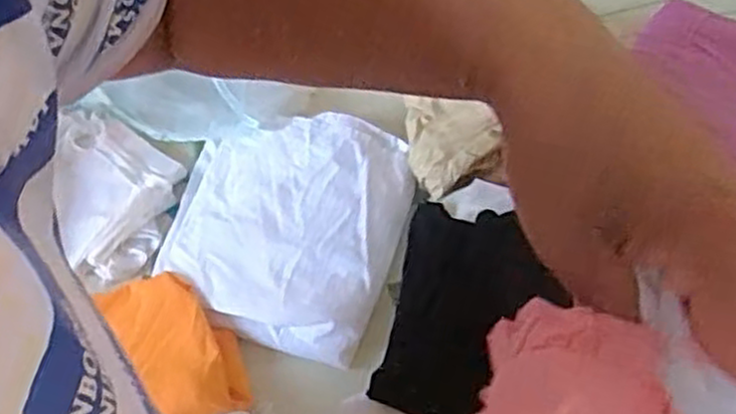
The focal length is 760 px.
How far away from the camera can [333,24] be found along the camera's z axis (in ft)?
1.00

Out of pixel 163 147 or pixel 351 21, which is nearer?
pixel 351 21

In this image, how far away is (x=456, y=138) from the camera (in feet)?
2.08

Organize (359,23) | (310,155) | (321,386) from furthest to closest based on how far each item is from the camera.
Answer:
(310,155) → (321,386) → (359,23)

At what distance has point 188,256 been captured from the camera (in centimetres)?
58.8

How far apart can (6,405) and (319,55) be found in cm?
19.3

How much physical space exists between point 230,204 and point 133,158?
0.11 meters

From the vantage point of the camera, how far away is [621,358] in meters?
0.23

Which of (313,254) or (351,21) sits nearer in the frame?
(351,21)

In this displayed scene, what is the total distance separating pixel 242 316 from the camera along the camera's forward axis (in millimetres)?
563

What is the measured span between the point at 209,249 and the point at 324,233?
0.09 meters

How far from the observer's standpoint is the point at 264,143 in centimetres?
64.8

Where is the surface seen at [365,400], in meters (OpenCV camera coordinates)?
(-0.002, 0.133, 0.523)

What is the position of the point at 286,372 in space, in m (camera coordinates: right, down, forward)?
(-0.061, 0.124, 0.571)

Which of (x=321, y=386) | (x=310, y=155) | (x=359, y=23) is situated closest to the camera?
(x=359, y=23)

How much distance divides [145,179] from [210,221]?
0.258 ft

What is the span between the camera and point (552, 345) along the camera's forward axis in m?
0.23

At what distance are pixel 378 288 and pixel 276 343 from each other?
0.09 metres

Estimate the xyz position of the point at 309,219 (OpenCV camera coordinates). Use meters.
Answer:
(-0.046, 0.010, 0.605)

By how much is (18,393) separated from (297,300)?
1.329ft

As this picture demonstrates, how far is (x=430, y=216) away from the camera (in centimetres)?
59.5

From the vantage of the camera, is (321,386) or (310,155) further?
(310,155)

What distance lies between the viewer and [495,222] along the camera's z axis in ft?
1.90
